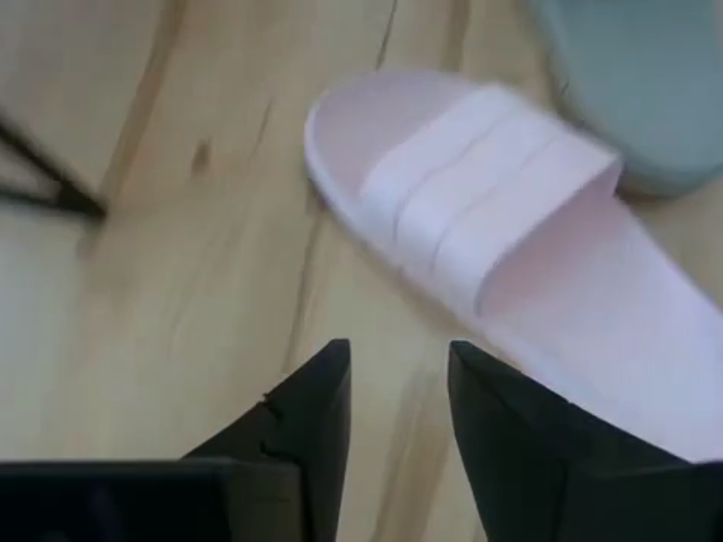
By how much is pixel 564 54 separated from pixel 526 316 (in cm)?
16.7

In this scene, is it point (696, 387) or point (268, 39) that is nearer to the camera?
point (696, 387)

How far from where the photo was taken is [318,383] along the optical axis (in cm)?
8.1

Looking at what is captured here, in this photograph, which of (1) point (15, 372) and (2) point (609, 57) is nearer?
(1) point (15, 372)

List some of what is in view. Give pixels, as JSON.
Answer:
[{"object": "pale pink slide", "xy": [533, 241]}]

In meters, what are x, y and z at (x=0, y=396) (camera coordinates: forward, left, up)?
(0.229, 0.173, -0.060)

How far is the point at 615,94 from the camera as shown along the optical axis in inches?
10.47

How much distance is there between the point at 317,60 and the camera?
0.924 feet

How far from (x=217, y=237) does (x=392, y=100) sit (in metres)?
0.117

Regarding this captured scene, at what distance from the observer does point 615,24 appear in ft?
0.901

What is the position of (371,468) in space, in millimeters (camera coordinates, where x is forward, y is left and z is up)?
(225, -4, -92)

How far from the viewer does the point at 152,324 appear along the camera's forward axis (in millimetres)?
240

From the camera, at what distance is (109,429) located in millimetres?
227

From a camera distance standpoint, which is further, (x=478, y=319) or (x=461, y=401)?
(x=478, y=319)

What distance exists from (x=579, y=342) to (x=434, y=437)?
79 mm

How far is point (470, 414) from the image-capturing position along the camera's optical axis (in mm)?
89

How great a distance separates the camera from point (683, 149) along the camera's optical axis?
244 millimetres

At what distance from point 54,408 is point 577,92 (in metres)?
0.319
